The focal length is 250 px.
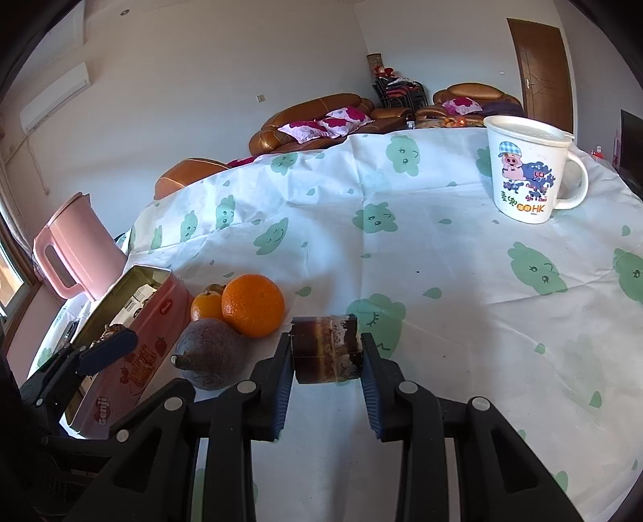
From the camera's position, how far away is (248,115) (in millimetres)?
2290

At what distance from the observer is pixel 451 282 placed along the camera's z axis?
166 mm

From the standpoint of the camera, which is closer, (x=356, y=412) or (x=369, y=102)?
(x=356, y=412)

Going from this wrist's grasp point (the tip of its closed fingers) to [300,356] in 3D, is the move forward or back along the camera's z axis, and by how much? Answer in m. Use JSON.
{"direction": "back", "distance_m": 0.025}

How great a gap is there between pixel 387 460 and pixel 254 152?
2853 mm

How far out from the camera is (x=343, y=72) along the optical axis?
9.379ft

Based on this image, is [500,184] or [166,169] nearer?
[500,184]

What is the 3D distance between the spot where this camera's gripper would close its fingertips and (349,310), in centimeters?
4.5

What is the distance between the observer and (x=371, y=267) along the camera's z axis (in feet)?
0.649

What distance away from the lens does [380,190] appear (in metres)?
0.300

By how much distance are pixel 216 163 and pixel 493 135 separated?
1.414 m

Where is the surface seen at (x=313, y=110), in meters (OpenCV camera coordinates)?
(-0.131, -2.041, 2.525)

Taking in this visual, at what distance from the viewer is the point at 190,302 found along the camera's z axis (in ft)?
0.724

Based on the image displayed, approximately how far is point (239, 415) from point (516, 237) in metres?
0.250

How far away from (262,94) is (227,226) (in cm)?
289.5

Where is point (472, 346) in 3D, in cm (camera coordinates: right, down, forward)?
(9.0, 4.3, 12.6)

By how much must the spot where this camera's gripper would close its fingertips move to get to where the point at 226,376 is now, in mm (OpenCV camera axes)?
(-62, 26, 6)

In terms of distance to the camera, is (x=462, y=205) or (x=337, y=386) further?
(x=462, y=205)

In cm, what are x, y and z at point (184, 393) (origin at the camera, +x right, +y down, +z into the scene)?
(-7.1, 5.9, 10.1)

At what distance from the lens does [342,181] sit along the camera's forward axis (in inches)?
12.34

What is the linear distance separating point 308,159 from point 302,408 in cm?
31.6

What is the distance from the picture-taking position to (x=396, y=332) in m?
0.147

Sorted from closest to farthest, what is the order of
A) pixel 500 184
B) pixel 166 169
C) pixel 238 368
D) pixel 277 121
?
pixel 238 368 < pixel 500 184 < pixel 166 169 < pixel 277 121

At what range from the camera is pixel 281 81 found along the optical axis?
7.713 feet

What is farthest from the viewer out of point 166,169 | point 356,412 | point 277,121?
point 277,121

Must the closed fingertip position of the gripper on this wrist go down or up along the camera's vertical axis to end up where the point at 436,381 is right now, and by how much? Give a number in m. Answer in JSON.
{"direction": "down", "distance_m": 0.022}

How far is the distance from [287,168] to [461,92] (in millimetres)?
3797
